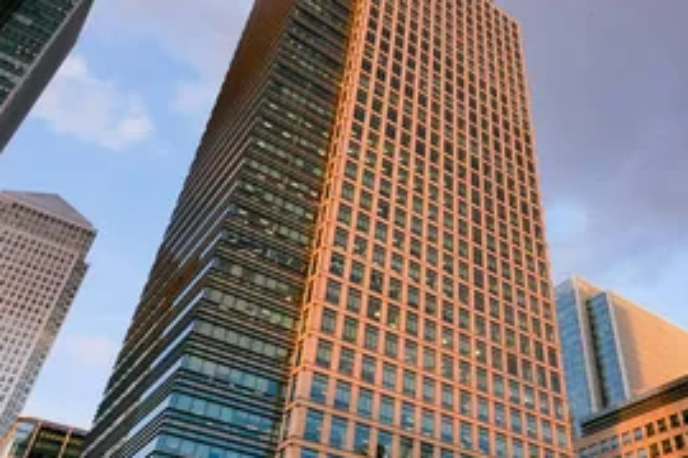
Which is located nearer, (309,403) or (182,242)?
(309,403)

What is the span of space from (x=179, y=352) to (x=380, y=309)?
17797mm

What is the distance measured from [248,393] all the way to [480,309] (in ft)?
89.0

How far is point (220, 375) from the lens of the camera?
59.6 metres

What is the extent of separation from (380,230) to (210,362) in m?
21.8

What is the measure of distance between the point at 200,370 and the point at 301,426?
29.7 ft

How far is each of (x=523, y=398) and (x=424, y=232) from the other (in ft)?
64.8

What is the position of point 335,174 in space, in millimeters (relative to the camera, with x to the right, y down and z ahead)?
(-637, -5558, 73523)

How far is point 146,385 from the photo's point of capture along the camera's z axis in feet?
219

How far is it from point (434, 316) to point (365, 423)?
14.5 metres

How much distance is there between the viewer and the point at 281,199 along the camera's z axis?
71.7 metres

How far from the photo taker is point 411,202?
7729cm

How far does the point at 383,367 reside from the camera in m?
64.6

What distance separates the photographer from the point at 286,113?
77626 mm

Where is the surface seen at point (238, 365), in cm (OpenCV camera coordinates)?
(-811, 1082, 6064)

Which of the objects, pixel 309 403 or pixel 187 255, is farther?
pixel 187 255

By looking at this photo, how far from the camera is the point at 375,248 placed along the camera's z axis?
7134 centimetres

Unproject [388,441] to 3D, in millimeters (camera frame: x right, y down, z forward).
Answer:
(3940, 17541, 61068)

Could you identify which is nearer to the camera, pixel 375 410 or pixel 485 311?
pixel 375 410

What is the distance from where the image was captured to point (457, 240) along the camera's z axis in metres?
78.7

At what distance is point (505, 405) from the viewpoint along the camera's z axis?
70521mm
